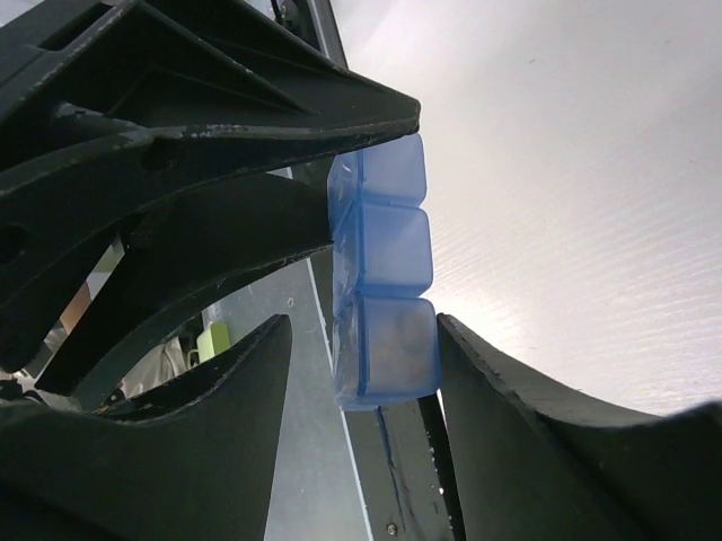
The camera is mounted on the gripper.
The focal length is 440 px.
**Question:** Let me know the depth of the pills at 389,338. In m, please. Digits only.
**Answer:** 0.125

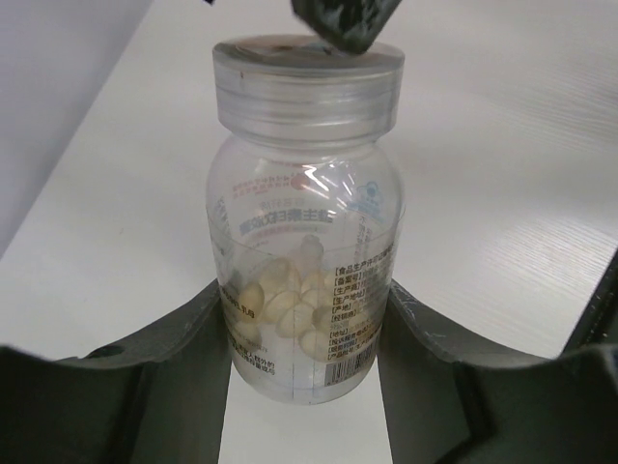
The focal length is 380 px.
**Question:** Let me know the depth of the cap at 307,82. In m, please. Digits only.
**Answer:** 0.065

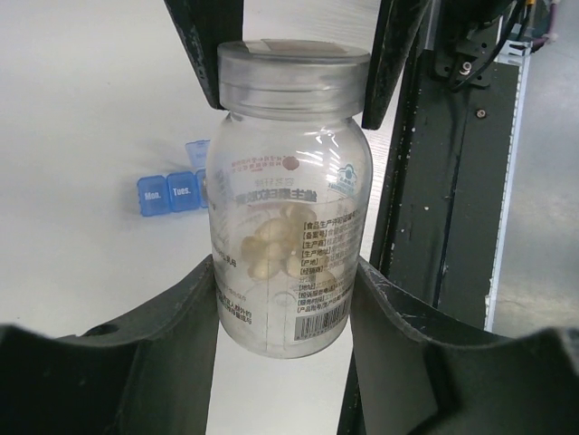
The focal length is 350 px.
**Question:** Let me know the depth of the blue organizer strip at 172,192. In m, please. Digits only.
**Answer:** 0.350

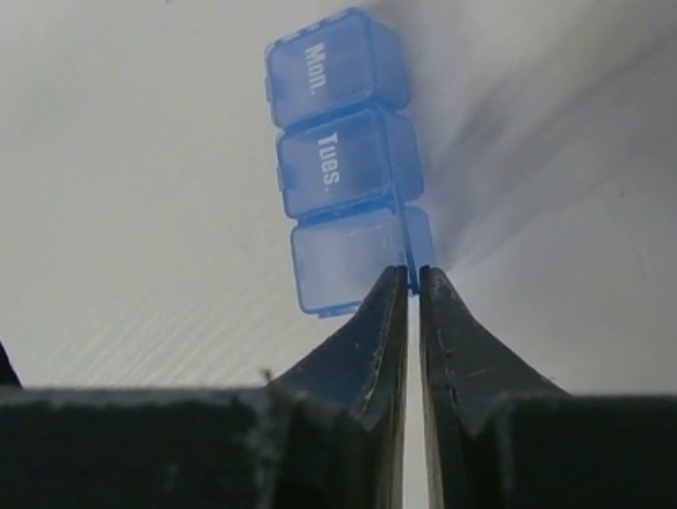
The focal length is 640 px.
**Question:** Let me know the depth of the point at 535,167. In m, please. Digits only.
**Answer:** 0.179

